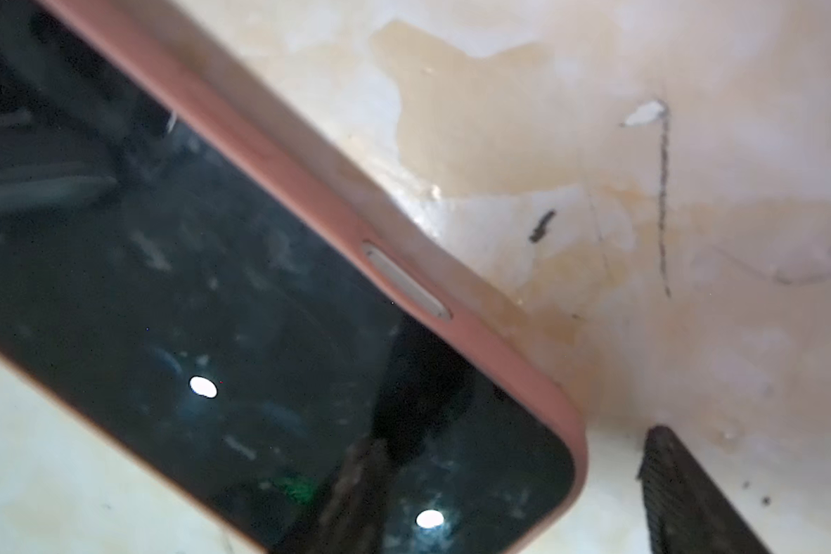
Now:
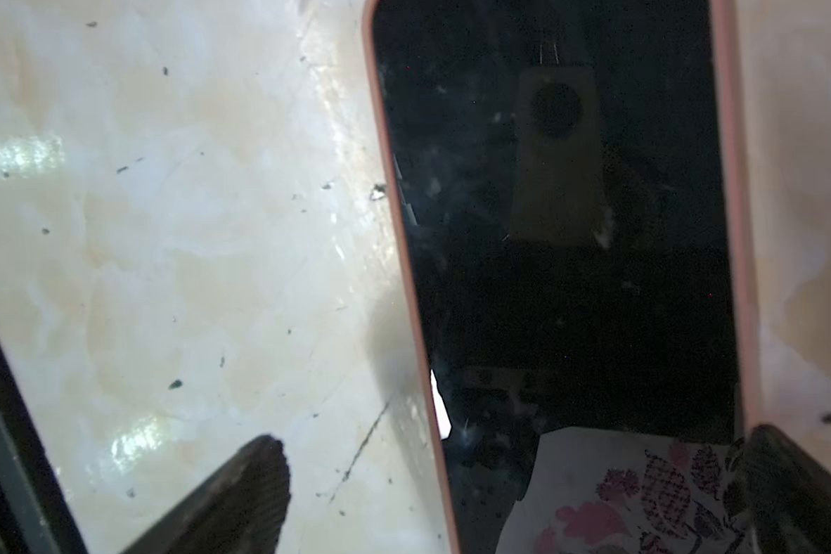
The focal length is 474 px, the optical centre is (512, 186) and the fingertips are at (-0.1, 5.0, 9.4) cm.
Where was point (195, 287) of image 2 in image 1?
[30, 522]
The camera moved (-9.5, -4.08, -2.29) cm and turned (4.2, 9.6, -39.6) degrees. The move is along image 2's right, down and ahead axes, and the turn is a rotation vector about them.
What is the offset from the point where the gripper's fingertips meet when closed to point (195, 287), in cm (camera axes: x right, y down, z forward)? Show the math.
Same point in image 1: (30, 522)
Lens distortion: small
Corrected for the turn = (30, 522) rotated by (-4.2, -9.6, 39.6) degrees = (-351, 128)
Parallax in x = -351 - 195 = -546 px
Pixels from centre = -351 - 512 = -863 px
Depth = (focal length · move right - pixels from centre · move ahead) / parallax = (474 · (-9.5) - (-863) · (-2.29)) / (-546) = (-4503 - 1976.27) / (-546) = -6479.27 / (-546) = 11.9 cm
Right of the camera = (x - centre x) · depth / focal length = (195 - 512) · 11.9 / 474 = -8.0 cm
Down from the camera = (y - centre y) · depth / focal length = (287 - 186) · 11.9 / 474 = 2.5 cm
Offset = (right, down, depth) - fingertips = (-8.0, 2.5, 11.9) - (-0.1, 5.0, 9.4) = (-7.9, -2.5, 2.5) cm
Between the fingers? no
